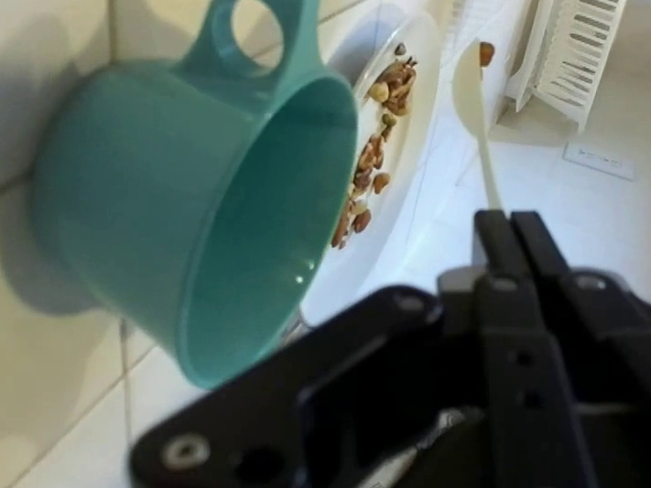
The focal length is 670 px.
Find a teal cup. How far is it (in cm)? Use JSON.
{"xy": [193, 168], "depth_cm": 15.9}
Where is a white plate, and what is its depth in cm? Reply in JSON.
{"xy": [348, 262], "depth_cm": 48.0}
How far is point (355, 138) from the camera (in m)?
0.227
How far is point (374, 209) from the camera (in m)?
0.498
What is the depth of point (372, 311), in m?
0.117
